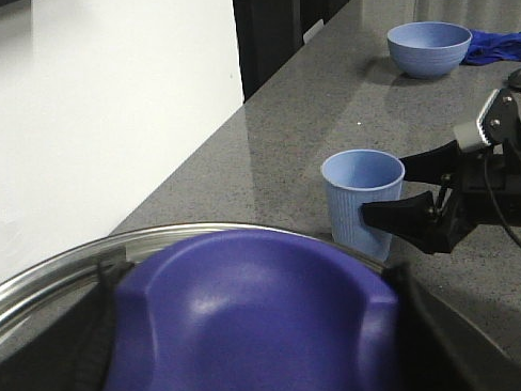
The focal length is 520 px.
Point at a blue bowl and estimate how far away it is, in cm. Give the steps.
Pixel: (429, 61)
Edges: (390, 50), (467, 50)
Span in the image = 467 - 390 = 77 px
Actual span ≈ 12.5 cm
Distance = focal length · actual span / span in the image = 520 · 12.5 / 77 = 84.4 cm
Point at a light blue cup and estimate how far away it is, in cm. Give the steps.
Pixel: (361, 176)
Edges: (348, 245), (367, 150)
Span in the image = √((367 - 348)² + (245 - 150)²) = 97 px
Actual span ≈ 9.9 cm
Distance = focal length · actual span / span in the image = 520 · 9.9 / 97 = 53.1 cm
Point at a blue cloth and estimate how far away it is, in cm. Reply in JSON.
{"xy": [489, 48], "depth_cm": 96.6}
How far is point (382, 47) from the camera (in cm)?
108.1
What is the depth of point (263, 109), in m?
0.884
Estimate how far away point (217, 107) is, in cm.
83.2
